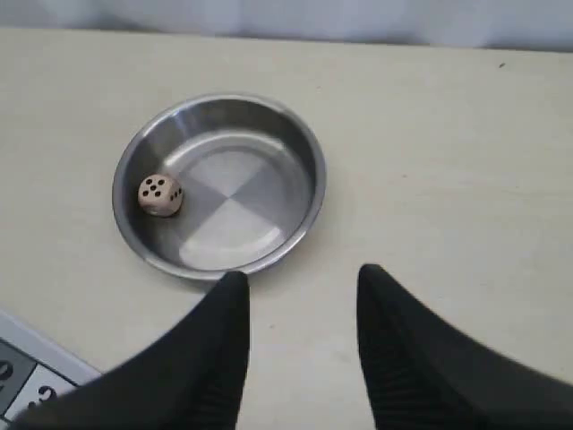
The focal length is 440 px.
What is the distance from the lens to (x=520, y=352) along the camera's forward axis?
327mm

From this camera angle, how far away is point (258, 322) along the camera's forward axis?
35.4 centimetres

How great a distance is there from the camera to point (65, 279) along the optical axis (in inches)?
15.14

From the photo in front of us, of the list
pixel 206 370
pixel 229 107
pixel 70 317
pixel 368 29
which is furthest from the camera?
pixel 368 29

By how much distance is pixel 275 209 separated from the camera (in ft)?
1.303

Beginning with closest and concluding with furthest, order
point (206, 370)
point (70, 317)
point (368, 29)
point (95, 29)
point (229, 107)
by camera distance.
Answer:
point (206, 370) → point (70, 317) → point (229, 107) → point (368, 29) → point (95, 29)

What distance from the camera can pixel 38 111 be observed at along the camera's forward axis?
1.577 feet

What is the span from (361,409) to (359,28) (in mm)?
372

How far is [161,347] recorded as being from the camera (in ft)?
0.256

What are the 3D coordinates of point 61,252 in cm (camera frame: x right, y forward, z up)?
(-20.0, 39.7, -4.8)

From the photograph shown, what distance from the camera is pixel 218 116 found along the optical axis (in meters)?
0.423

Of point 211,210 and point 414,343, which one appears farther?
point 211,210

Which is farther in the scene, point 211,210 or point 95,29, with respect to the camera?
point 95,29

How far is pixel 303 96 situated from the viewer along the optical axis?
1.505ft

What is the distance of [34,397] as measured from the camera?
1.120ft

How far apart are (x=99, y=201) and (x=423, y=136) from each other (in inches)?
12.32

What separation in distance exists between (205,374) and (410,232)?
13.00 inches

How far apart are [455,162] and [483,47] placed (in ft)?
0.513

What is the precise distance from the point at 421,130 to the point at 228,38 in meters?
0.243

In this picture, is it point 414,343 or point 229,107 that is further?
point 229,107

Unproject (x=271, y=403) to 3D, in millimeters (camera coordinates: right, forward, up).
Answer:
(-10, 326, -151)

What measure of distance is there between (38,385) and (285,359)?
0.632 feet

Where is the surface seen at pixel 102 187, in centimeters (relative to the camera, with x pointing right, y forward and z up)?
(-17.6, 42.6, 1.0)
